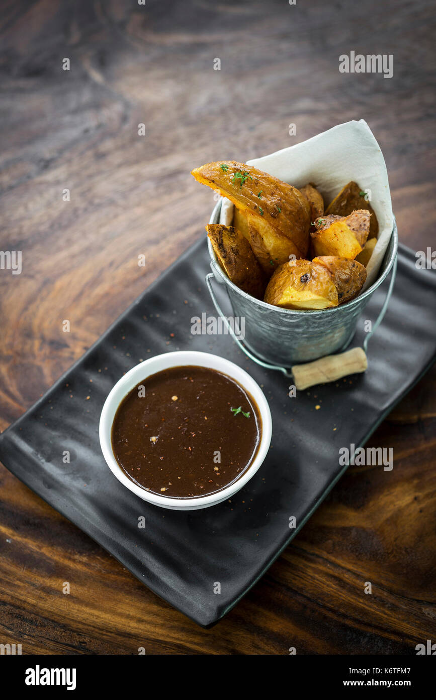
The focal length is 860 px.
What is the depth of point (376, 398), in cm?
46.8
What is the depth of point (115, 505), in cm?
44.3
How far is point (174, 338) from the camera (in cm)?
49.3
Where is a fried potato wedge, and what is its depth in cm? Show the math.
Pixel: (263, 209)
Edges: (219, 163), (305, 254)
Size in the image = sqrt((305 - 219)^2 + (254 - 163)^2) = 125 px
True size ≈ 6.1 cm
Depth = focal length * true size / size in the image = 860 * 6.1 / 125 = 42.0 cm
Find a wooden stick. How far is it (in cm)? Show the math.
Pixel: (330, 368)
Edges: (293, 378), (366, 357)
Size in the image = sqrt((366 - 293)^2 + (378 - 357)^2) = 76 px
True size ≈ 4.1 cm
Depth = focal length * true size / size in the image = 860 * 4.1 / 76 = 46.4 cm
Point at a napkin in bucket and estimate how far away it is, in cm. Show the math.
Pixel: (334, 175)
Edges: (247, 161), (391, 203)
Size in the image = sqrt((391 - 247)^2 + (203 - 161)^2) = 150 px
True size ≈ 7.7 cm
Depth = focal length * true size / size in the image = 860 * 7.7 / 150 = 44.1 cm
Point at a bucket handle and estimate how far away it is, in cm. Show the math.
Pixel: (323, 363)
Edges: (236, 344), (366, 349)
Size in the image = sqrt((366 - 236)^2 + (349 - 344)^2) = 130 px
True size ≈ 7.1 cm
Depth = focal length * true size / size in the image = 860 * 7.1 / 130 = 47.0 cm
